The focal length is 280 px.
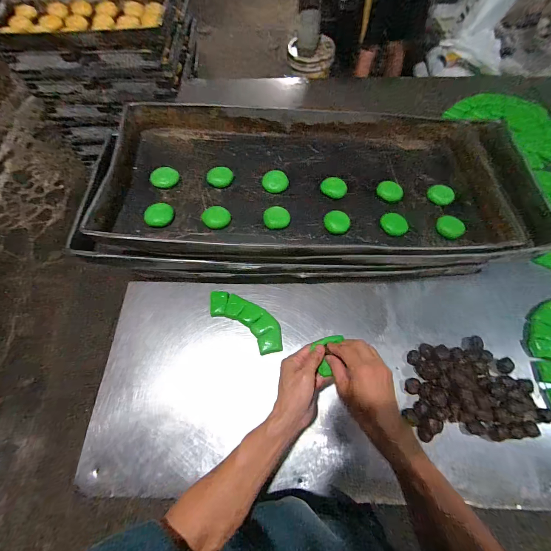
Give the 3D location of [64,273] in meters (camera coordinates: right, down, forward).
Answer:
(-0.409, -0.005, 0.533)

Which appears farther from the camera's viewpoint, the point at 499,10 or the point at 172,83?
the point at 499,10

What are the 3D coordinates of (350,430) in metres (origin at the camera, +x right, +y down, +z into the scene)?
(0.138, 0.284, 0.503)

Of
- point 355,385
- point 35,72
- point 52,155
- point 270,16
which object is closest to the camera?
point 355,385

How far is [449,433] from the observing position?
0.50m

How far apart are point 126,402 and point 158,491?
0.16m

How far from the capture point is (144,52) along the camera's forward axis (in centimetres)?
131.8

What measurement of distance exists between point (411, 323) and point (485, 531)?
1.112 ft

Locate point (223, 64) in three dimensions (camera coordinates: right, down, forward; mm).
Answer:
(-346, -1400, 1828)

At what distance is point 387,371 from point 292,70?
6.650 ft

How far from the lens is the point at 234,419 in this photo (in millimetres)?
524

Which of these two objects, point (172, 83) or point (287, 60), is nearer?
point (172, 83)

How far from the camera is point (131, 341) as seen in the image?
57.6 centimetres

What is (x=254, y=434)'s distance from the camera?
36.3cm

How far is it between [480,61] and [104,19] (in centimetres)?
226.7

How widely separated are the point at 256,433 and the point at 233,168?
53.4 centimetres

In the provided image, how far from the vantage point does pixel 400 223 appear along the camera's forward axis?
567 mm

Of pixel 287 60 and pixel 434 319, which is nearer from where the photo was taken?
pixel 434 319

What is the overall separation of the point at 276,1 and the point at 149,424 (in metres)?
2.18

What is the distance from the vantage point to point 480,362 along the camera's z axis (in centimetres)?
54.0

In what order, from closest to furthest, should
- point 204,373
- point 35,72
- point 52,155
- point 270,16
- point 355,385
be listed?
1. point 355,385
2. point 204,373
3. point 52,155
4. point 35,72
5. point 270,16

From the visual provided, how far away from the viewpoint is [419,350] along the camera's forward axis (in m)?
0.56

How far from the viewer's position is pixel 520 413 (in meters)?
0.50
